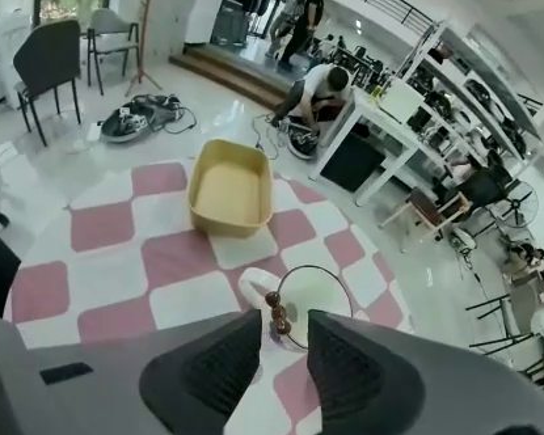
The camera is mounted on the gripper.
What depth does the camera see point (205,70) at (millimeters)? 2194 mm from the camera.
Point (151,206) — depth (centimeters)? Somewhere near 27.5 cm.
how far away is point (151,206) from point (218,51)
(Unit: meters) Somewhere around 3.419 m.
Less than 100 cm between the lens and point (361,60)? No.
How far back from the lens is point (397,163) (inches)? Roughly 51.3 in from the viewpoint.
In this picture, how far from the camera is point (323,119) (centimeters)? 219.7 cm from the camera.
